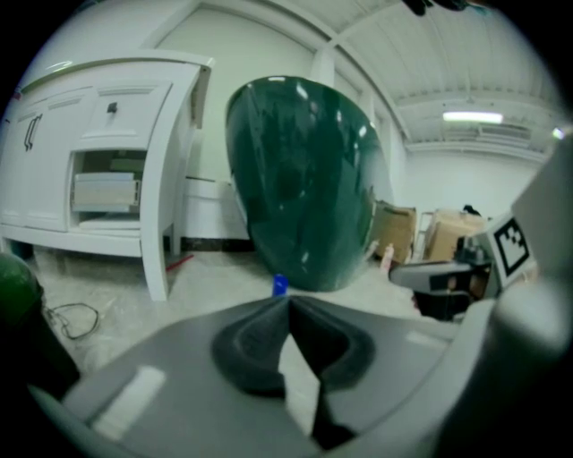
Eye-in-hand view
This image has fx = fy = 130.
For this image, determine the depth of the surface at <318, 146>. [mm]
Roughly 290 mm

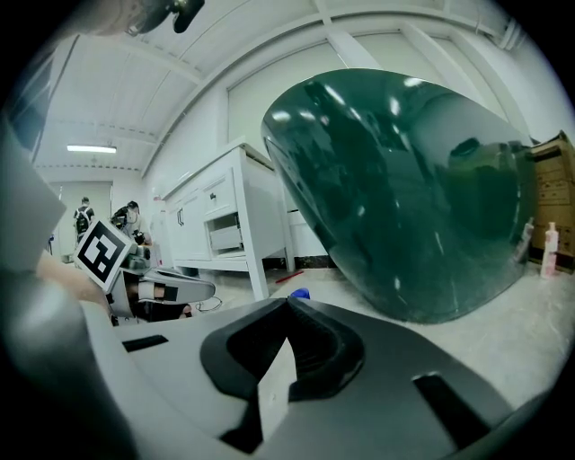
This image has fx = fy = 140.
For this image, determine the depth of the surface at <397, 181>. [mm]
Roughly 206 mm

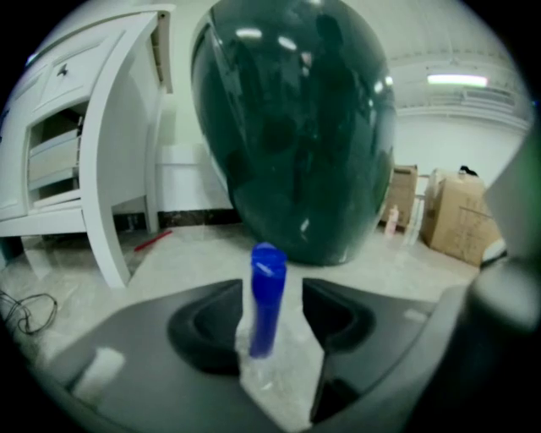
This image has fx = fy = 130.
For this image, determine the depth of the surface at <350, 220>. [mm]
Roughly 280 mm

